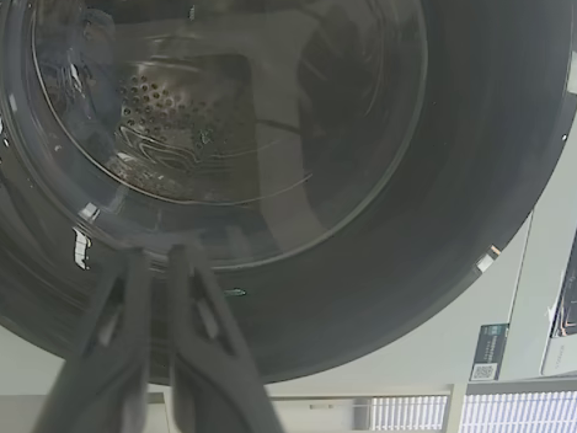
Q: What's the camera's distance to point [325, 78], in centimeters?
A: Approximately 41.5 centimeters.
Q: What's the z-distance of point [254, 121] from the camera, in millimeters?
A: Approximately 431 millimeters.
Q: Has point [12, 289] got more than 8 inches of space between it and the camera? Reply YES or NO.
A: YES.
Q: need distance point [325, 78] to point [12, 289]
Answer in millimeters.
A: Approximately 269 millimeters.
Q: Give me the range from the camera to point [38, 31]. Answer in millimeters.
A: Approximately 374 millimeters.
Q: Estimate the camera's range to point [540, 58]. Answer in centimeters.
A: Approximately 37.5 centimeters.
